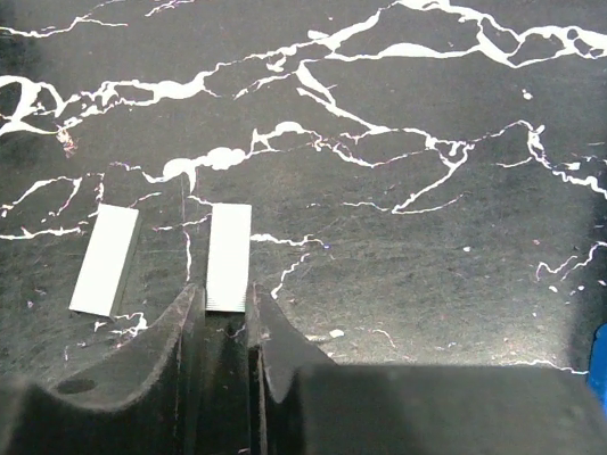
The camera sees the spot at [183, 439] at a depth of 96 mm.
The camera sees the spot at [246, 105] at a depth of 180 mm.
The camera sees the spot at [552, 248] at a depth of 173 mm.
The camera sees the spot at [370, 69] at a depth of 193 mm.
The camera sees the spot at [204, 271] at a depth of 155 mm.
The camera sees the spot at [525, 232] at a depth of 174 mm.
